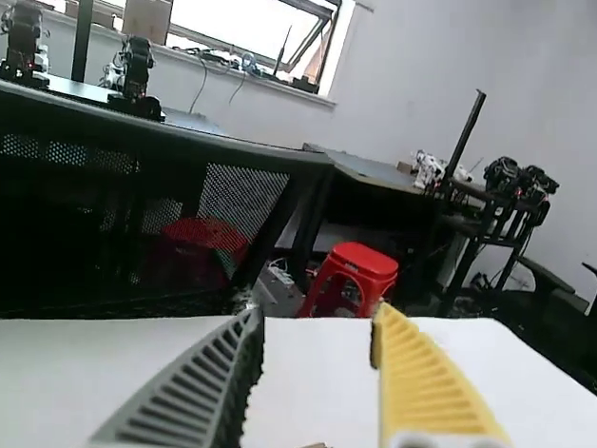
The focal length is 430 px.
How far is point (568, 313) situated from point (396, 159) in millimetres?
1240

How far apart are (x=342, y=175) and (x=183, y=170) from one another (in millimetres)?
1779

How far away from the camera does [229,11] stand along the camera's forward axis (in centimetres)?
202.4

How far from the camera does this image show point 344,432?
1.192ft

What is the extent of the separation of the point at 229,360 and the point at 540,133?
2844mm

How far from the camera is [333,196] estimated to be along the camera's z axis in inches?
89.66

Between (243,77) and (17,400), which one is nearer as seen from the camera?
(17,400)

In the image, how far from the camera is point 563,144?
2390mm

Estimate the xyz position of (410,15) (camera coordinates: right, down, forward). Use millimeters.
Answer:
(584, -1089, 2251)

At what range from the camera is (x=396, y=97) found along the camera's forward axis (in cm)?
240.8

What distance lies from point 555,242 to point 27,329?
8.427 feet

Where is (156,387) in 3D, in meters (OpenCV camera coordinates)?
(-0.029, 0.034, 0.088)

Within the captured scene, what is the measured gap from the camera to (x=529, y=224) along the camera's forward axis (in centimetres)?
194.0

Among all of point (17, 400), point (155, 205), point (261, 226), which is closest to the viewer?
point (17, 400)

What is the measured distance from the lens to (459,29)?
2.39 meters

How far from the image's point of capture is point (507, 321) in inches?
66.86

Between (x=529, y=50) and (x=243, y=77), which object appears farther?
(x=529, y=50)

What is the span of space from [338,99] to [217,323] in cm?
199.8

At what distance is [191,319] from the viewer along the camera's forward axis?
0.45m

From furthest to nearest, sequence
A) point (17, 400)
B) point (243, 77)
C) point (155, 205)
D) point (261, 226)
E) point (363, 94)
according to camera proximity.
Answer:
1. point (363, 94)
2. point (243, 77)
3. point (261, 226)
4. point (155, 205)
5. point (17, 400)

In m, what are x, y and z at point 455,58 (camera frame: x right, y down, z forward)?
(0.899, -0.945, 2.458)

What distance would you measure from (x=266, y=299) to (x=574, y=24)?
7.468 ft

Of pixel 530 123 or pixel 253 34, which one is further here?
pixel 530 123
